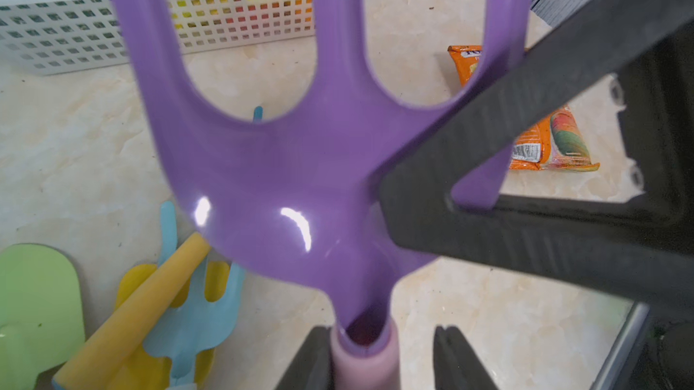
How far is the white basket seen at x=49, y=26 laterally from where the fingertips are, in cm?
23.8 centimetres left
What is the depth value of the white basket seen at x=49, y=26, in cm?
23.8 centimetres
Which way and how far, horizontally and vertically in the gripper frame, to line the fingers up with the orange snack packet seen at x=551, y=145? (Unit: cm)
17.5 centimetres right, 5.7 centimetres down
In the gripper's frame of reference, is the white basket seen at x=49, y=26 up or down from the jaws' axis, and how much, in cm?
5.5 centimetres up
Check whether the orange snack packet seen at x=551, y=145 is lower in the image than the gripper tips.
no
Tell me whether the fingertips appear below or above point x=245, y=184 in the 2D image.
below
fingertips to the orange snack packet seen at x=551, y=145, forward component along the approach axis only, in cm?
22.6 centimetres
